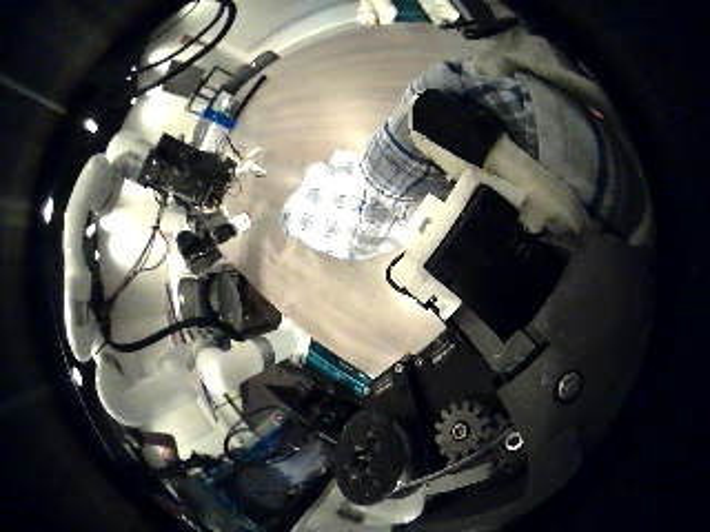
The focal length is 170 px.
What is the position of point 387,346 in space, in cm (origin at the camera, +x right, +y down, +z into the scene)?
(7.3, 16.5, 29.9)

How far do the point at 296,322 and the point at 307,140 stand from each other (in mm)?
488

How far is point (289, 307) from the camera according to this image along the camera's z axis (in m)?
0.417

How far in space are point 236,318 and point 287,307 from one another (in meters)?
1.148

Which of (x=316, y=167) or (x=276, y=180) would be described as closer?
(x=316, y=167)

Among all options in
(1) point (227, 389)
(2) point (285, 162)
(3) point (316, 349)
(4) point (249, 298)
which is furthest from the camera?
(4) point (249, 298)

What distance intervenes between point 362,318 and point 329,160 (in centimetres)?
35.1

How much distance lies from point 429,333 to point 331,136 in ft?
1.574

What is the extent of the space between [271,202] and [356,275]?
330 mm

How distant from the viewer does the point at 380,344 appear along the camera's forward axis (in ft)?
1.001

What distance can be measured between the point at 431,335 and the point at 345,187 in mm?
326

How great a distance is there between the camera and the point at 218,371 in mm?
263

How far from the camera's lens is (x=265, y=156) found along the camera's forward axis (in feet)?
1.553

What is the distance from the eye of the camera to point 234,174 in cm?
21.4

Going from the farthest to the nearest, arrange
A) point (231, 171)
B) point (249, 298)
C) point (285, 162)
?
point (249, 298)
point (285, 162)
point (231, 171)

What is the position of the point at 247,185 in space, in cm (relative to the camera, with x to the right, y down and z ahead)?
(-37.0, -27.9, 51.7)

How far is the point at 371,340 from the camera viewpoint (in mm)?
314

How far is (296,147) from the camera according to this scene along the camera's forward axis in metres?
0.405

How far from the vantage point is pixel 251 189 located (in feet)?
1.636

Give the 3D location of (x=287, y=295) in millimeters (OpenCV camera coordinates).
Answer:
(-162, 89, 419)

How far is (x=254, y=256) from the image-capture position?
0.486 m

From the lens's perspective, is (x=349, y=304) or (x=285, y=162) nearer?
(x=349, y=304)

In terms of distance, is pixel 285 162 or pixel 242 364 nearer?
pixel 242 364
